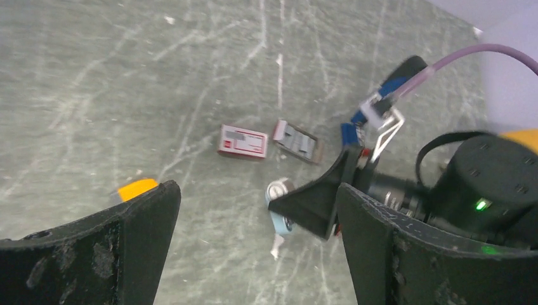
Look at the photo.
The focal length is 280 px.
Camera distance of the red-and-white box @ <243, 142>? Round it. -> 39 cm
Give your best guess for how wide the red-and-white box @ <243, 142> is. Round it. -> 4 cm
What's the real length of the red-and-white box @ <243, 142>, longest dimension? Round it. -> 7 cm
